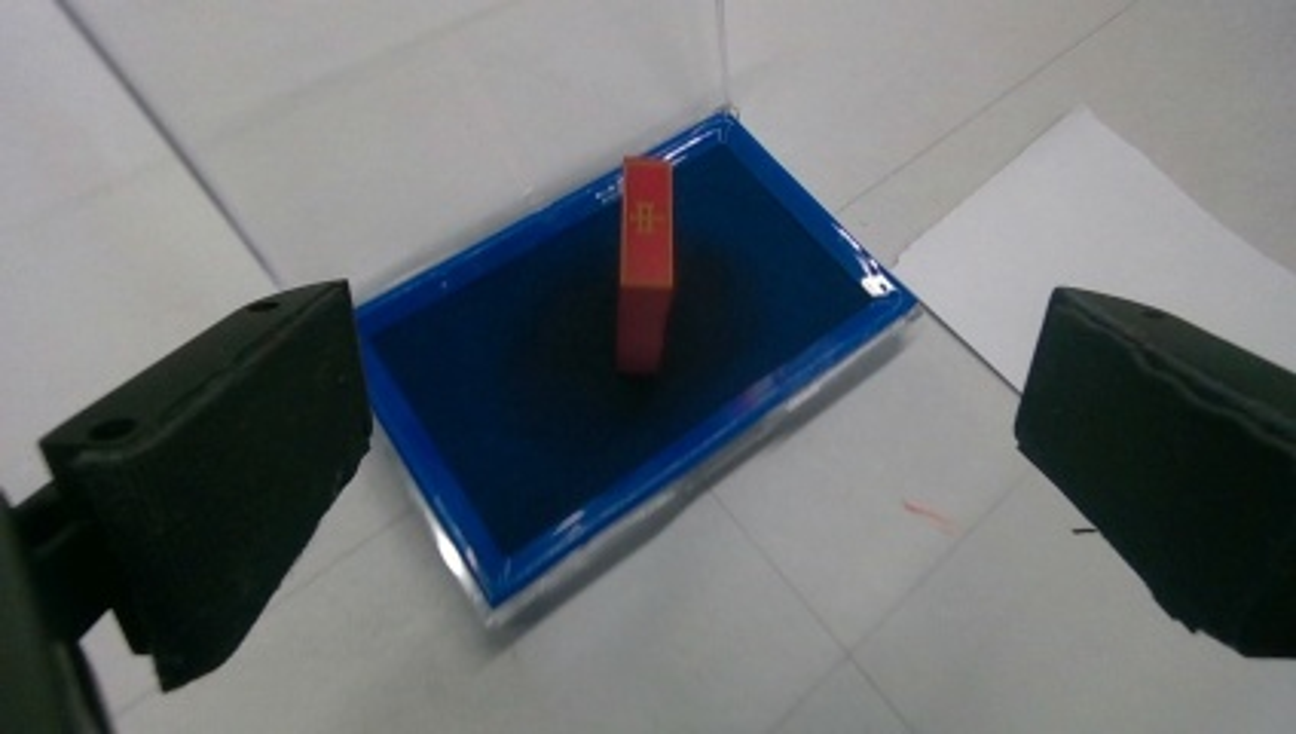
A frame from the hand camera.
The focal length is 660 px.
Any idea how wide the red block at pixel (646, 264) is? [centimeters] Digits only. 1.1
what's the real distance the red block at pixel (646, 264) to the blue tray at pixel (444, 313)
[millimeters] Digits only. 68
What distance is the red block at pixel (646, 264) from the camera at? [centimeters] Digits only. 12.9
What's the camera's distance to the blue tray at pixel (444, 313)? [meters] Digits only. 0.171
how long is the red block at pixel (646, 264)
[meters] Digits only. 0.051
